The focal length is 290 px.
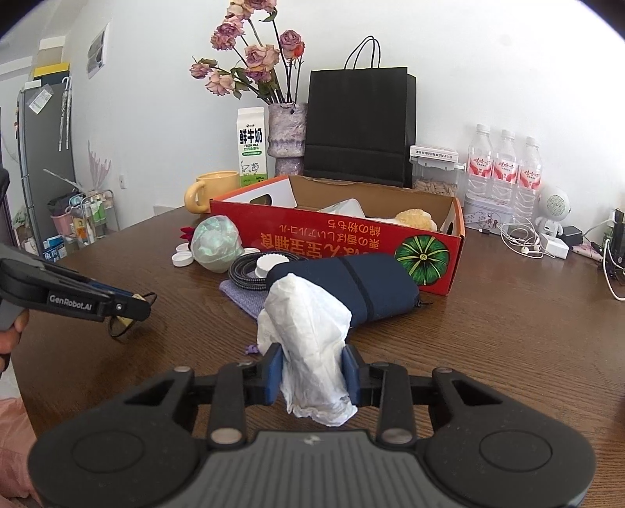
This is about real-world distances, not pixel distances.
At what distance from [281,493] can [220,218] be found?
12.62 inches

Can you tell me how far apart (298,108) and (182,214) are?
15.01 inches

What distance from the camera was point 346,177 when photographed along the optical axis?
0.65 metres

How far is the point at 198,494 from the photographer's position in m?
0.04

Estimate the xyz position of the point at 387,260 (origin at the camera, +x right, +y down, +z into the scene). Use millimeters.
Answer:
(72, -21, 280)

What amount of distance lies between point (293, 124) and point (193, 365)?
640mm

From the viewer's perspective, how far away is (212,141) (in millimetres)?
949

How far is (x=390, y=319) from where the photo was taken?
0.866 feet

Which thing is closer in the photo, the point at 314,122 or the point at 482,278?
the point at 482,278

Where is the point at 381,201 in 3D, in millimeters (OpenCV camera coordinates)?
(121, -144, 499)

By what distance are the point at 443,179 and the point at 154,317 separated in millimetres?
576

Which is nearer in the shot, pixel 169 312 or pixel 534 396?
pixel 534 396

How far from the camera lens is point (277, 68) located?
0.64 meters

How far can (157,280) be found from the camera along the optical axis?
32.3cm

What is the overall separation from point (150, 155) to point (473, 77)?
4.496 ft

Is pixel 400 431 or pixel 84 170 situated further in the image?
pixel 84 170

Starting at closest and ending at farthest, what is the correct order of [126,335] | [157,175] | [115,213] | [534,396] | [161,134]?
[534,396] → [126,335] → [161,134] → [157,175] → [115,213]

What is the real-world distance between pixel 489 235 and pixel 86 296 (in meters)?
0.62

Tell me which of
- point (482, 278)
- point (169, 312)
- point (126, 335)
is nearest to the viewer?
point (126, 335)

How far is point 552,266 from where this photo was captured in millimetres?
386

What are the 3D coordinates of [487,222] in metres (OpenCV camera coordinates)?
(0.352, -0.120, 0.507)

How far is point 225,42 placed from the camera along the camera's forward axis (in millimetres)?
539

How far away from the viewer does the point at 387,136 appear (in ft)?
1.83
